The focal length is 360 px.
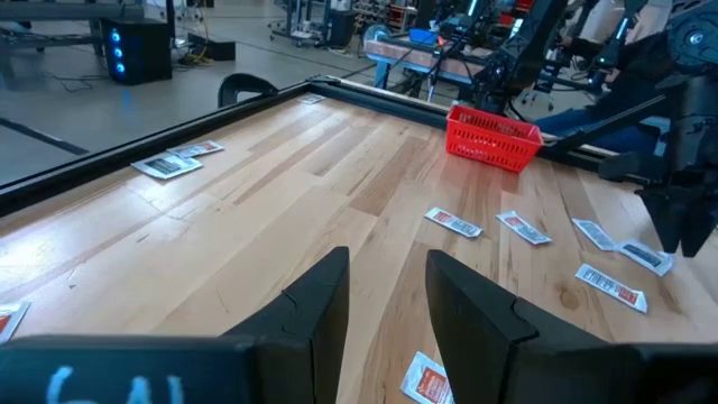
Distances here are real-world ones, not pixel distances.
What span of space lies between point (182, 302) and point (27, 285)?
10.9 centimetres

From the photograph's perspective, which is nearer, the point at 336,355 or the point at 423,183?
the point at 336,355

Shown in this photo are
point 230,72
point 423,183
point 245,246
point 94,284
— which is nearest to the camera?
point 94,284

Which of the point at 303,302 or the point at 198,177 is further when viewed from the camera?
the point at 198,177

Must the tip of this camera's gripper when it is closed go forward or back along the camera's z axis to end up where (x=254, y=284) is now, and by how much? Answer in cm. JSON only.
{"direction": "forward", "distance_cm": 18.1}

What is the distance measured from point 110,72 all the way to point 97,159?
10.342 feet

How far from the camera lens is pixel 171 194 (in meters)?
0.377

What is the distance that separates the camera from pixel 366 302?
11.57 inches

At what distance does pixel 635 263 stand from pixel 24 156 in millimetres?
2397

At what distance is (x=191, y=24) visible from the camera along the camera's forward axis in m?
3.574

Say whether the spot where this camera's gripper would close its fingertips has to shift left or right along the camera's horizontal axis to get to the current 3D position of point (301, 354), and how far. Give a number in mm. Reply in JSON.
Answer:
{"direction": "left", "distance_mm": 18}

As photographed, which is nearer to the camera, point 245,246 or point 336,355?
point 336,355

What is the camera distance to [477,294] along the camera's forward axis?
0.252ft

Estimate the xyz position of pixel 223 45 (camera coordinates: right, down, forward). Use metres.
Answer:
(-1.328, -1.544, 3.469)

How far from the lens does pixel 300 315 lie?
6.5 centimetres

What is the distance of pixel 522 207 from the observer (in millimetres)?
490

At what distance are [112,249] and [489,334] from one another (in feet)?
1.074

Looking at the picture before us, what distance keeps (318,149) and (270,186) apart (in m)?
0.133

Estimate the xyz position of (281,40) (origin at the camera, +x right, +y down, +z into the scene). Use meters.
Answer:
(-0.988, -2.016, 4.417)

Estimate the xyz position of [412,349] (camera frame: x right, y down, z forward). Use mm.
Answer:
(36, 104, 262)

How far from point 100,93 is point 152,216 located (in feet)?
9.613

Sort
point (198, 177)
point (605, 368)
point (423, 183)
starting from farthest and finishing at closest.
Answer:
1. point (423, 183)
2. point (198, 177)
3. point (605, 368)

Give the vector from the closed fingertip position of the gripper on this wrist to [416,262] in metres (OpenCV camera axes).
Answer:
(0.042, 0.034, 0.239)

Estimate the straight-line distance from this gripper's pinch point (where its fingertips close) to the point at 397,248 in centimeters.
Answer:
25.4

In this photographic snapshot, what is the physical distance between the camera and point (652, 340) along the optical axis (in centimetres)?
31.1

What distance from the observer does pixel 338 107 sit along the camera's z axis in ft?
2.365

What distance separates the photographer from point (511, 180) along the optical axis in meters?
0.561
